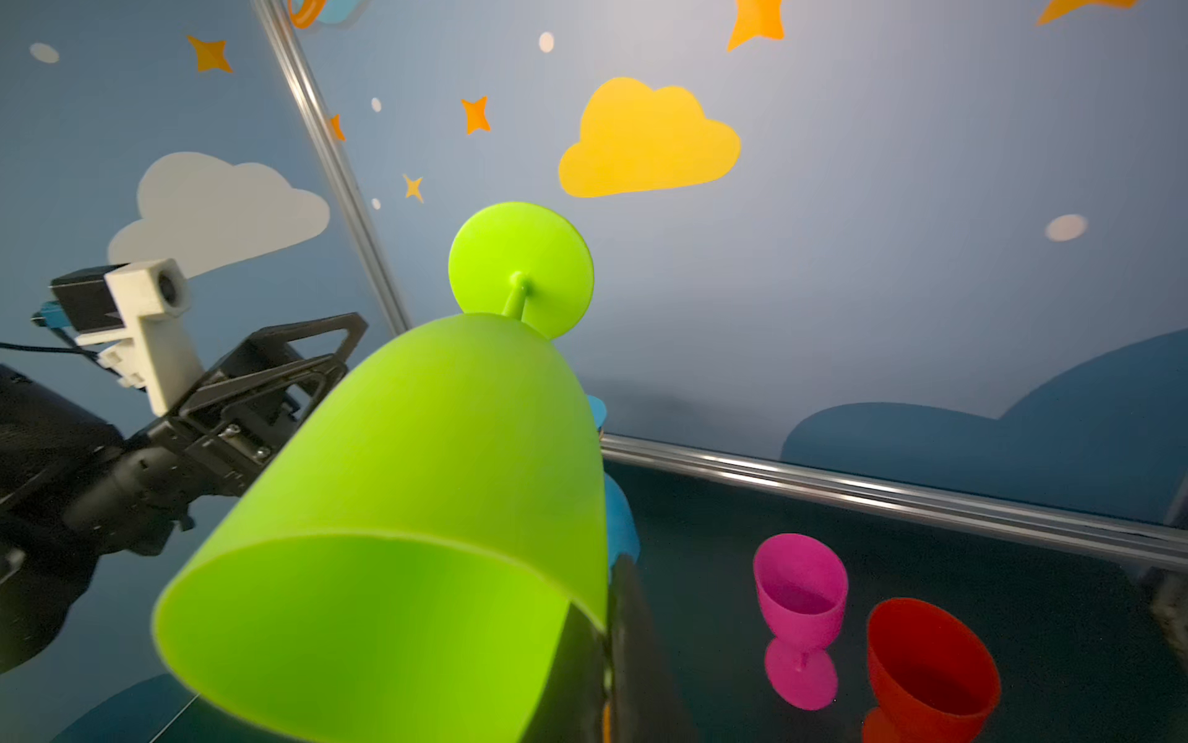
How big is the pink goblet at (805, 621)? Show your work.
Real size ≈ 18.5 cm
Opposite edges: (796, 534), (816, 709)
Size in the image = √((816 - 796)² + (709 - 534)²) = 176 px
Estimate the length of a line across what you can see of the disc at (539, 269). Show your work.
Real size ≈ 6.0 cm
Opposite edges: (453, 244), (593, 286)
Size in the image = √((593 - 453)² + (286 - 244)²) = 146 px
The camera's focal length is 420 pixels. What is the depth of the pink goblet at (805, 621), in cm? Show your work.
Distance from the camera = focal length × real size / size in the image = 420 × 18.5 / 176 = 44.1 cm
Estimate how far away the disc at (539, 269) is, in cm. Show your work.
Distance from the camera = focal length × real size / size in the image = 420 × 6.0 / 146 = 17.3 cm
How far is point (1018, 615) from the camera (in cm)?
48.6
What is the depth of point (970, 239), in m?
0.44
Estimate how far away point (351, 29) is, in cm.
67.2
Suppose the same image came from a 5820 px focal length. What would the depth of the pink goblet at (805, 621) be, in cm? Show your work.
Distance from the camera = focal length × real size / size in the image = 5820 × 18.5 / 176 = 611.8 cm
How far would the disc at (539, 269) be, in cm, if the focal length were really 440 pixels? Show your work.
Distance from the camera = focal length × real size / size in the image = 440 × 6.0 / 146 = 18.1 cm
